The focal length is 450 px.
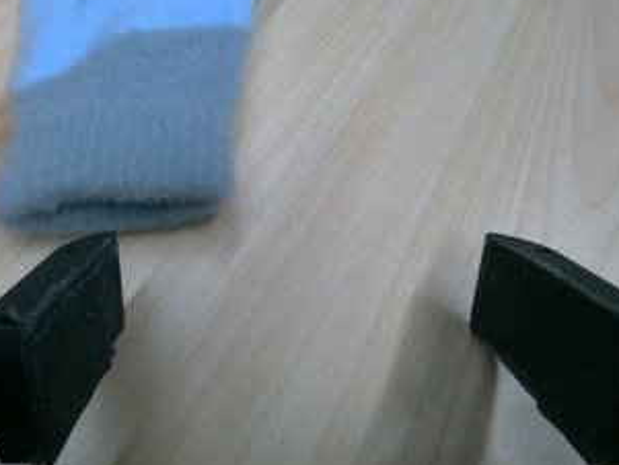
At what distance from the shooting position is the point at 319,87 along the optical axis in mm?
138

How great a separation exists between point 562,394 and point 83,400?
77mm

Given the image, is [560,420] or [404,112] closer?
[560,420]

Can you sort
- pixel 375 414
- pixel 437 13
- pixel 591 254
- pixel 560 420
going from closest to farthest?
pixel 560 420
pixel 375 414
pixel 591 254
pixel 437 13

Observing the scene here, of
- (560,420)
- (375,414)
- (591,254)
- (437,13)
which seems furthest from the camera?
(437,13)

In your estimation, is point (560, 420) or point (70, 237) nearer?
point (560, 420)

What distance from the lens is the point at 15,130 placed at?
0.103 meters

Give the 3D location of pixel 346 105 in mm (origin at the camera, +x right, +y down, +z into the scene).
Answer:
(11, -38, 135)

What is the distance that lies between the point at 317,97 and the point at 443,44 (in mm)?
49

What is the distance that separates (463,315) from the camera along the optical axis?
0.108m

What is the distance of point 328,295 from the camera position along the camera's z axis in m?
0.107

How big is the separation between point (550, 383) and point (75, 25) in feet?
0.499

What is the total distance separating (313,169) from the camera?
123mm

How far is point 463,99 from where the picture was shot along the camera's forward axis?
14.1 centimetres

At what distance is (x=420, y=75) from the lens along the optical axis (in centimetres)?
14.4

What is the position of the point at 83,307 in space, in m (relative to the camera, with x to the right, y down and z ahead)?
(-0.037, 0.012, 0.069)

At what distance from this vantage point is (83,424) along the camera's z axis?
0.288ft

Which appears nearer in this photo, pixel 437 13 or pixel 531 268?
pixel 531 268

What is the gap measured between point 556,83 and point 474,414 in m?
0.106

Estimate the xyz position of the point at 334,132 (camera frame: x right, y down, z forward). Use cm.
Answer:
(0.7, -2.9, 13.0)

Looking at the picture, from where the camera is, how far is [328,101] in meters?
0.136

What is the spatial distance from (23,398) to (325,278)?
0.069 metres
